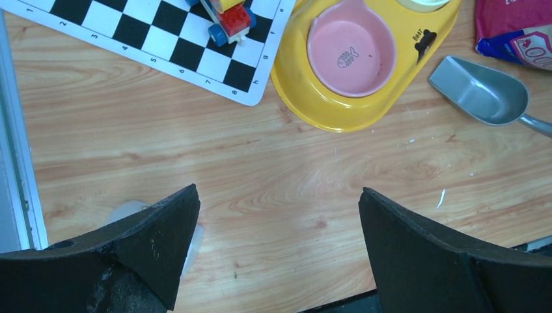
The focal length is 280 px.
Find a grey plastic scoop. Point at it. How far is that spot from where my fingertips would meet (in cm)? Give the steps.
Where the fingertips would meet: pixel (278, 192), depth ≈ 14.9 cm
Grey plastic scoop: pixel (487, 92), depth ≈ 45.4 cm
Forward = object depth − fingertip depth = 45.4 − 14.9 = 30.5 cm
Right of the fingertips ≈ 33.9 cm
Down from the fingertips ≈ -12.6 cm
Total distance = √(forward² + right² + down²) = √(30.5² + 33.9² + (-12.6)²) = 47.3 cm
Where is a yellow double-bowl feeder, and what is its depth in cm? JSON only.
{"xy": [359, 45], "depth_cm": 40.9}
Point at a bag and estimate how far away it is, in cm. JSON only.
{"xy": [512, 21], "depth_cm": 42.1}
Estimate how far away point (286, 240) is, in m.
0.399
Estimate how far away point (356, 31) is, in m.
0.408
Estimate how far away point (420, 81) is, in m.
0.452
